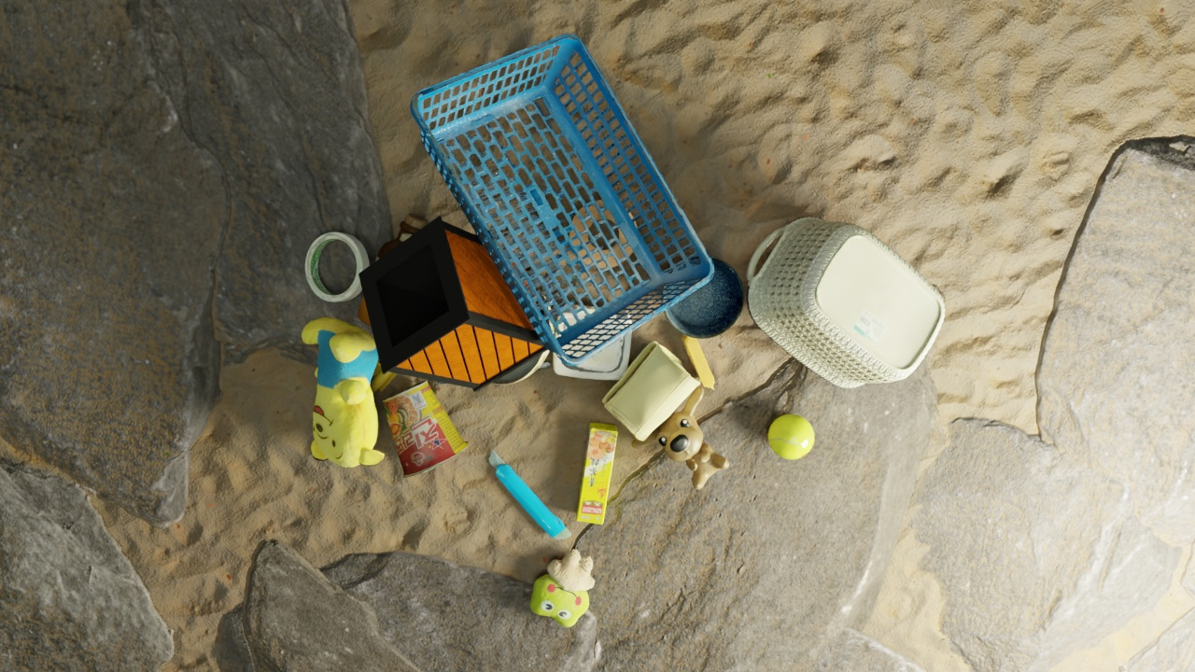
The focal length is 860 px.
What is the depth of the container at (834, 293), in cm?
114.3
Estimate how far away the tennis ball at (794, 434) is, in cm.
123.7
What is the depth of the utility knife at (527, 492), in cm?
126.7
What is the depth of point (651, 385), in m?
1.151
